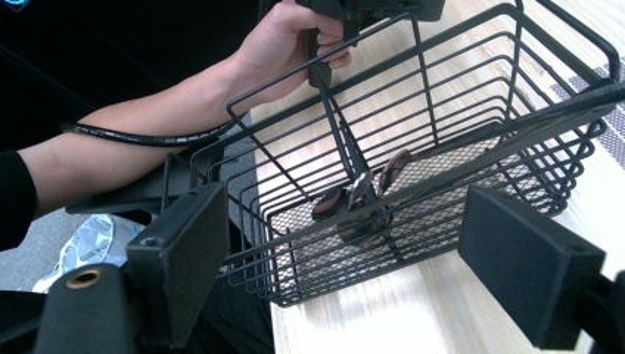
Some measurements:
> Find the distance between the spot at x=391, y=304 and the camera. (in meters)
Roughly 0.237 m from the viewpoint.
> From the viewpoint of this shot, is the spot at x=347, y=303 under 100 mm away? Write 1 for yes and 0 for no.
0
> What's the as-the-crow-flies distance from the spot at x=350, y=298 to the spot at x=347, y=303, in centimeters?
Around 0.4 cm.
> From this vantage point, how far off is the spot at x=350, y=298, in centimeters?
Looks like 25.2 cm.
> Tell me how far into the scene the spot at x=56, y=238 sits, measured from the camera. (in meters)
I'd say 1.618 m.
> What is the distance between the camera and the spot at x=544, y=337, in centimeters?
I'd say 6.7 cm.
